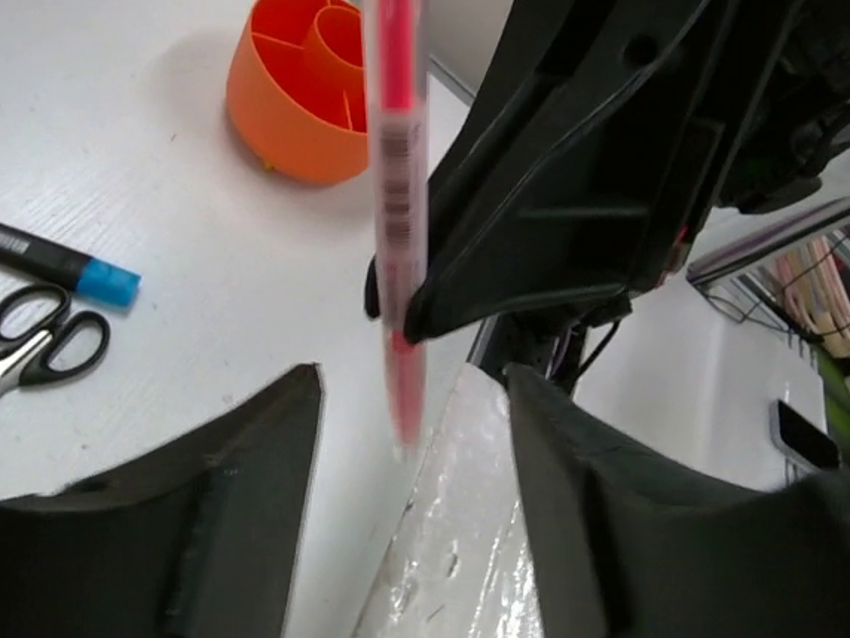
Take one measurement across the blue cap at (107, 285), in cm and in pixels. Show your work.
Physical size ≈ 2.5 cm
Opposite edges: (101, 301), (115, 266)
Apparent size = √((115 − 101)² + (301 − 266)²) = 38 px
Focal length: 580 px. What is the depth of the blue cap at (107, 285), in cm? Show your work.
Distance from the camera = focal length × physical size ÷ apparent size = 580 × 2.5 ÷ 38 = 38.2 cm
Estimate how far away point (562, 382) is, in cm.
60.2
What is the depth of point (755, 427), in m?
0.774
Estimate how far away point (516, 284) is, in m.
0.144
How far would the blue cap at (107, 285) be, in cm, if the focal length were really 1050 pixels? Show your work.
Distance from the camera = focal length × physical size ÷ apparent size = 1050 × 2.5 ÷ 38 = 69.1 cm
